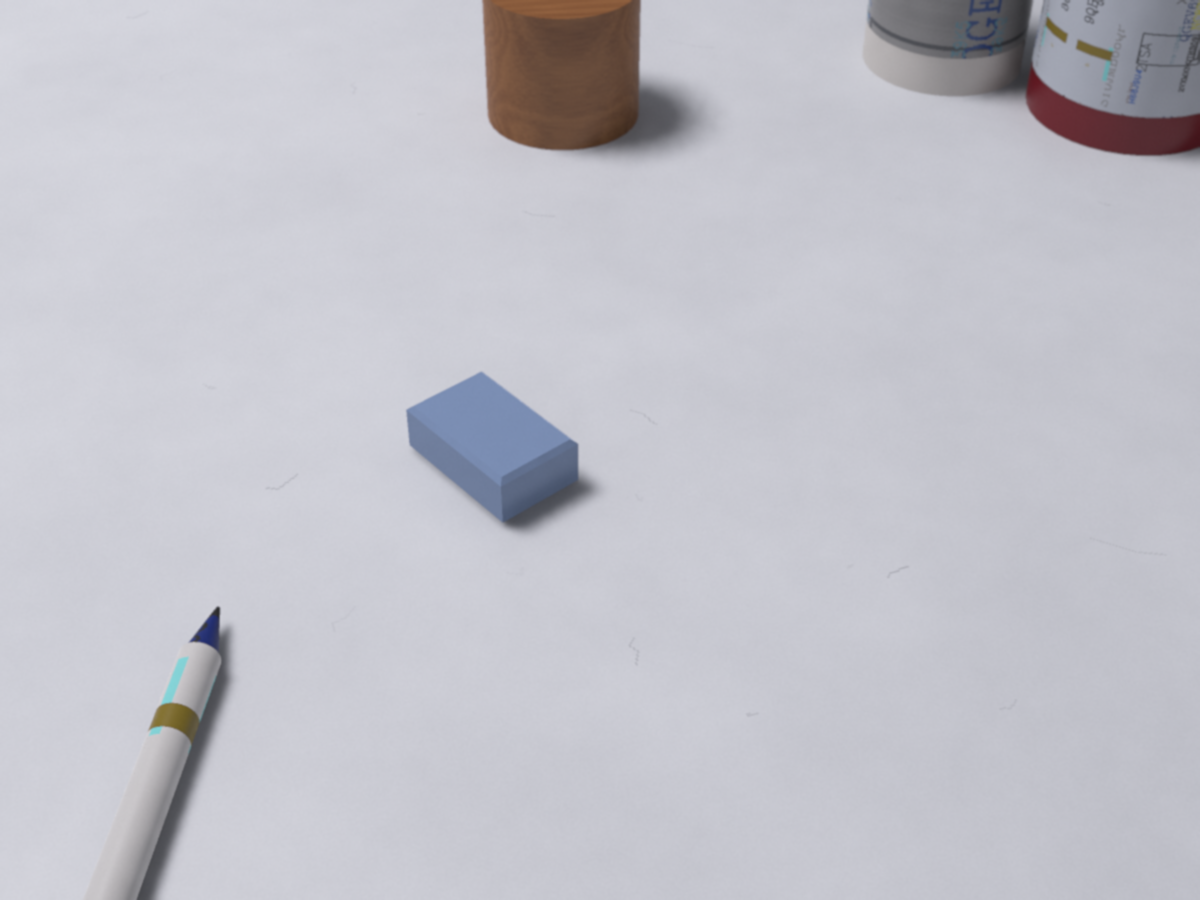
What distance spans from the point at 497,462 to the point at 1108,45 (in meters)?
0.272

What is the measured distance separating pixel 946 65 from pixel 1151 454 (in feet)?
0.669

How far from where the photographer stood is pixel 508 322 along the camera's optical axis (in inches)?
19.14

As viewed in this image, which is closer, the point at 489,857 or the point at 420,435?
the point at 489,857

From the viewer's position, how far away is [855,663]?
0.382 meters

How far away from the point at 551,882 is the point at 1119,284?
10.92 inches

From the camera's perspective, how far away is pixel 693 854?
34.1 centimetres

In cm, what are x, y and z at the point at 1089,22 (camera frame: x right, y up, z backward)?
(16.4, 14.3, -54.2)

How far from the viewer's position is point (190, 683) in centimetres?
36.4

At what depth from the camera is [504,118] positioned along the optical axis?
0.565 metres

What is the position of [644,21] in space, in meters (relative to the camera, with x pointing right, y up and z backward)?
(0.018, 0.170, -0.640)

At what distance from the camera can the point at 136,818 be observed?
0.336 m

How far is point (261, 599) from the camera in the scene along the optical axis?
39.8 cm

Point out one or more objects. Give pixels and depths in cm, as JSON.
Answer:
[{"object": "block", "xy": [493, 445], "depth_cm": 41.9}]

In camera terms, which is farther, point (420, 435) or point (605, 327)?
point (605, 327)

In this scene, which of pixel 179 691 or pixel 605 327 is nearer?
pixel 179 691

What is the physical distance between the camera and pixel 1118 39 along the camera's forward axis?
53.8 cm

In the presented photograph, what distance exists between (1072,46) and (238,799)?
1.241ft
